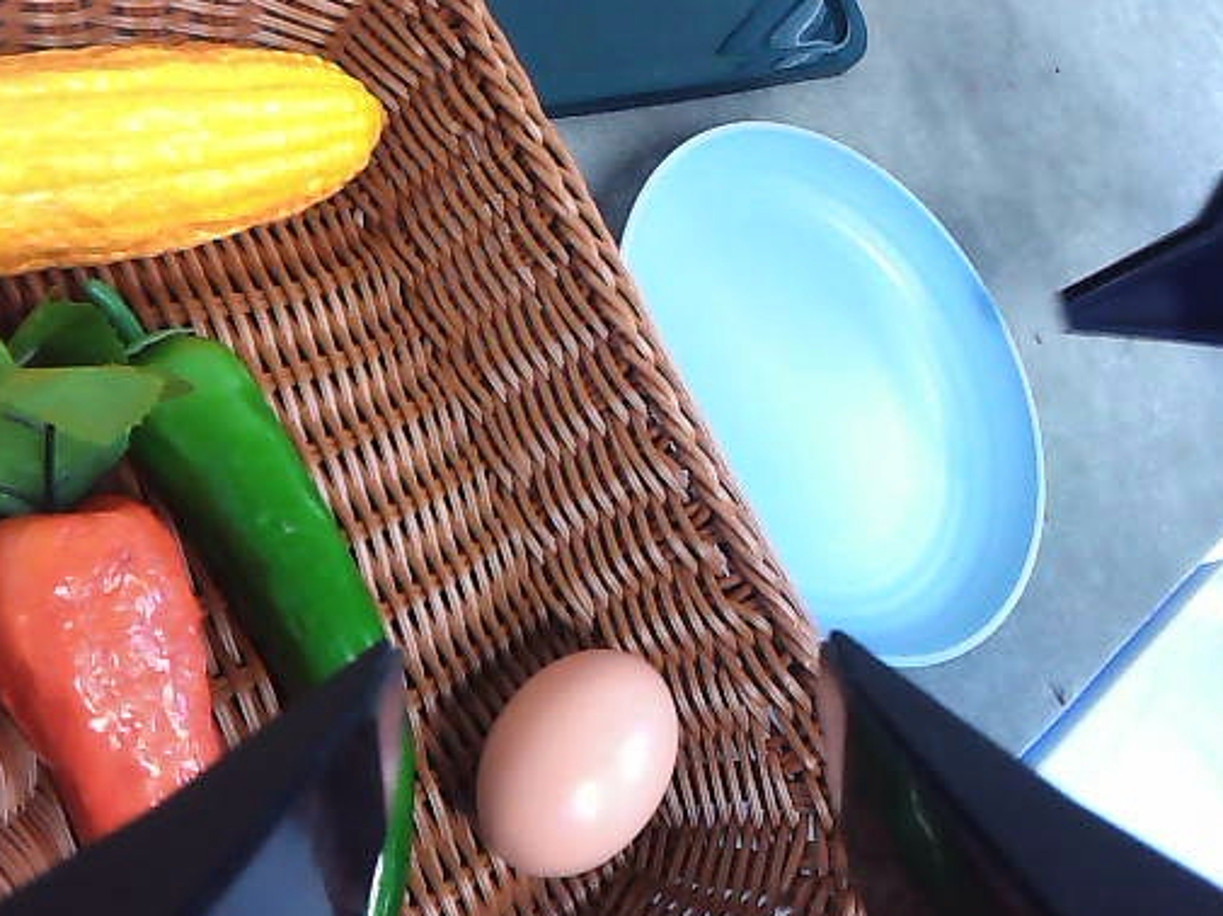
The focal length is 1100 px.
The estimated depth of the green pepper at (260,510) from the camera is 24 centimetres.
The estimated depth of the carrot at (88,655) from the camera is 21 centimetres.
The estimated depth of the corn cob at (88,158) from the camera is 23 centimetres.
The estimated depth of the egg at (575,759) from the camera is 26 centimetres.
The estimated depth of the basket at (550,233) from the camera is 30 centimetres.
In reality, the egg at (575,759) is 6 centimetres wide.
